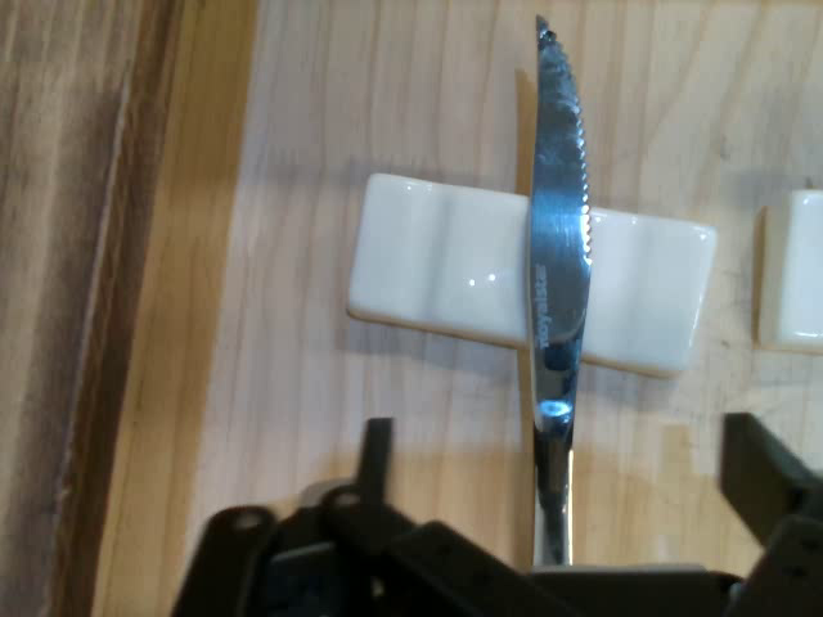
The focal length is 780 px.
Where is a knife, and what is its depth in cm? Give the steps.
Position in the image: (556, 256)
Opposite edges: (530, 290), (588, 291)
Size in the image = √((588 - 530)² + (291 - 290)²) = 58 px
True size ≈ 1.7 cm
Depth = focal length · true size / size in the image = 780 · 1.7 / 58 = 22.9 cm
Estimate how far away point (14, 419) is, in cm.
15.3
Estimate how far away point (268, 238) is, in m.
0.267
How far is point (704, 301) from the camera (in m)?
0.240
